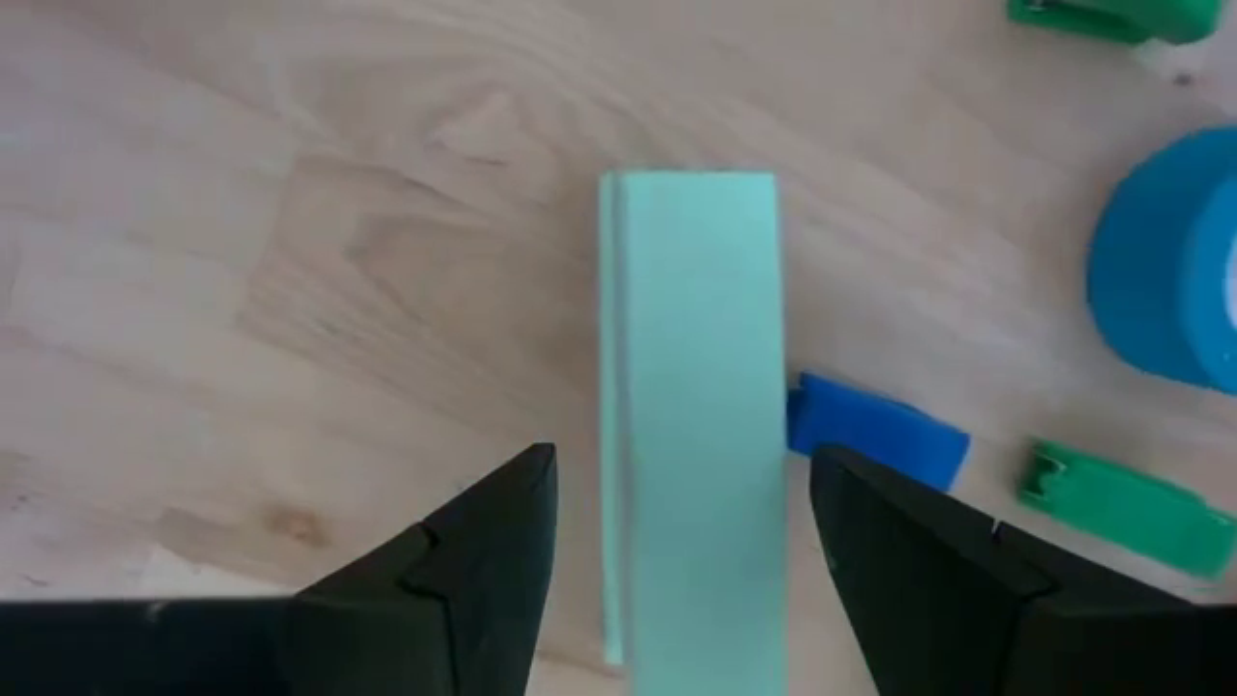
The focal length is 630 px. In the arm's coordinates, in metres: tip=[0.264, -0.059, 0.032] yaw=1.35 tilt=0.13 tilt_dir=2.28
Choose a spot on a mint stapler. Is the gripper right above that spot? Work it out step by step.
Mint stapler: at (690, 405)
Going straight down, the gripper lands at: (680, 459)
Offset right in the image ≈ 0.002 m
Offset up in the image ≈ 0.010 m
Image right, in the arm's axes = (cos(yaw), sin(yaw)) = (cos(1.35), sin(1.35)) = (0.219, 0.976)
Image up, in the arm's axes = (-sin(yaw), cos(yaw)) = (-0.976, 0.219)
Move = offset right * image right + offset up * image up = 0.002 * (0.219, 0.976) + 0.010 * (-0.976, 0.219) = (-0.009, 0.004) m
New position = tip + move = (0.264, -0.059) + (-0.009, 0.004) = (0.255, -0.055) m
Length of the move = sqrt((-0.009)^2 + 0.004^2) = 0.010 m
Lined up (within 0.02 m)? 0.010 < 0.02, so yes
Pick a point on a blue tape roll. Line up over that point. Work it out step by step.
Blue tape roll: at (1170, 261)
Going straight down, the gripper lands at: (680, 459)
Offset right in the image ≈ 0.112 m
Offset up in the image ≈ 0.032 m
Image right, in the arm's axes = (cos(yaw), sin(yaw)) = (cos(1.35), sin(1.35)) = (0.219, 0.976)
Image up, in the arm's axes = (-sin(yaw), cos(yaw)) = (-0.976, 0.219)
Move = offset right * image right + offset up * image up = 0.112 * (0.219, 0.976) + 0.032 * (-0.976, 0.219) = (-0.007, 0.116) m
New position = tip + move = (0.264, -0.059) + (-0.007, 0.116) = (0.257, 0.057) m
Length of the move = sqrt((-0.007)^2 + 0.116^2) = 0.116 m
Already lined up (within 0.02 m)? 0.116 >= 0.02, so no
